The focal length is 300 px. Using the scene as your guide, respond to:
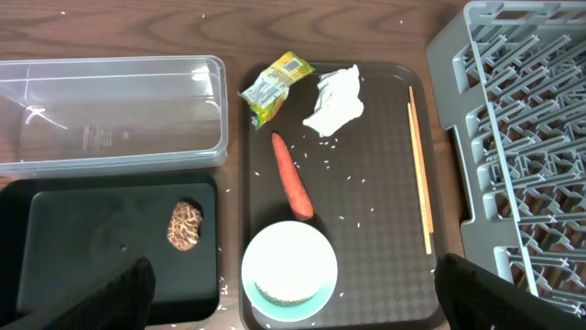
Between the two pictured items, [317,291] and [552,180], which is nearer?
[317,291]

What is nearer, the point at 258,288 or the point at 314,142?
the point at 258,288

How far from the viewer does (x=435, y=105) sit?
0.501 metres

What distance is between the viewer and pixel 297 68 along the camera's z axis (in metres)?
0.455

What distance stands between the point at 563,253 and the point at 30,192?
28.73 inches

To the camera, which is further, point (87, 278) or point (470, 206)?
point (470, 206)

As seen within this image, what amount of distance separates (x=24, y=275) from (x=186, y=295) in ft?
0.688

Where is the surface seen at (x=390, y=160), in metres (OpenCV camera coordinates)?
(0.150, -0.007, 0.466)

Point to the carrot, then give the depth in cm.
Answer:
(292,174), 42.6 cm

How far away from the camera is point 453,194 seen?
464 mm

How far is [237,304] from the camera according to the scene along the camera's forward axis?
0.397 m

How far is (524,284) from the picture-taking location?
1.188 feet

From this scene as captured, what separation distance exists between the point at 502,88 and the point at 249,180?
1.504 ft

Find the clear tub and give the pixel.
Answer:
(109, 109)

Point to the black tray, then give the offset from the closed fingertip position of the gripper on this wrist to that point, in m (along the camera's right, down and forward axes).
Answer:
[92,247], offset (-0.273, 0.077, 0.302)

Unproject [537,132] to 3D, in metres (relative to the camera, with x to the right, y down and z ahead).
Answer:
(0.403, -0.055, 0.490)

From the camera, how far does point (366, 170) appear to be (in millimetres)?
459

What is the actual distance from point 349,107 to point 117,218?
14.59 inches

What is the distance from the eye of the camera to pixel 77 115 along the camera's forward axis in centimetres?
44.0

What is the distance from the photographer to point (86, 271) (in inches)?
15.31
